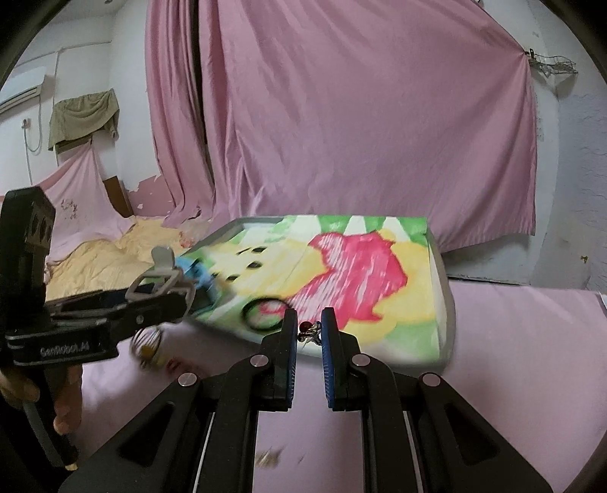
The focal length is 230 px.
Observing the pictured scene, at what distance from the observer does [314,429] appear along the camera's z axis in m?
0.137

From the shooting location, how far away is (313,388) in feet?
0.548

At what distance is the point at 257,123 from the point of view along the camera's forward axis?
88.9cm

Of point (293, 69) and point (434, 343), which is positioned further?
point (293, 69)

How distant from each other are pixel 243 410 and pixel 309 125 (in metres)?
0.997

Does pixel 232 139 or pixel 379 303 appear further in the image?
pixel 232 139

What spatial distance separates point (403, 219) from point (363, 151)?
2.088ft

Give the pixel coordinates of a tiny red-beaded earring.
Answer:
(308, 329)

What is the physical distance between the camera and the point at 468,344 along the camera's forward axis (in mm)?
173

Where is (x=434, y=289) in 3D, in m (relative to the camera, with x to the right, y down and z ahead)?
(0.147, 0.039, 0.234)

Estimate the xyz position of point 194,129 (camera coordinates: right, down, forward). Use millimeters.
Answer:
(-668, -761, 1137)

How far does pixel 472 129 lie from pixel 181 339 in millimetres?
1087

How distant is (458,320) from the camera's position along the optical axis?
0.201m

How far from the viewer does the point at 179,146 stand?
1277mm

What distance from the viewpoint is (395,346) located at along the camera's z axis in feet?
0.612

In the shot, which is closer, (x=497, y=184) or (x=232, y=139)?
(x=497, y=184)

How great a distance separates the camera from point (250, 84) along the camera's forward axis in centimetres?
80.9

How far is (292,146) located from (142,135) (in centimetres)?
149.7
